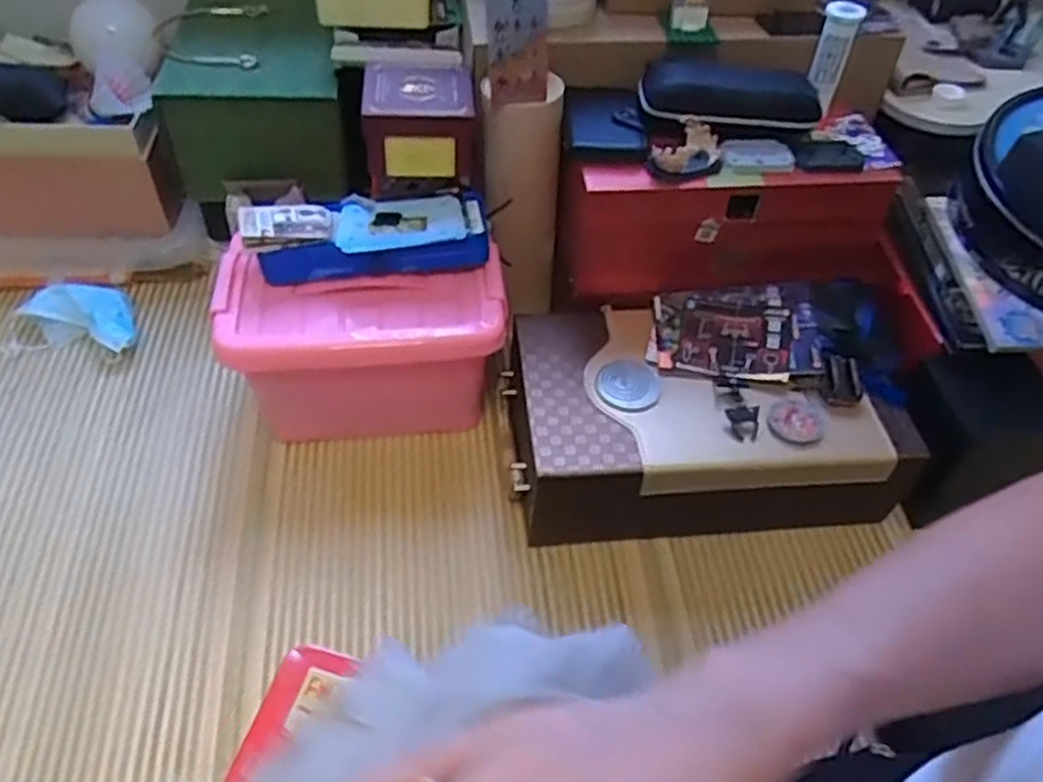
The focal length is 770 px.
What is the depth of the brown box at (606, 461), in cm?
75.0
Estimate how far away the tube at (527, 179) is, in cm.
79.6
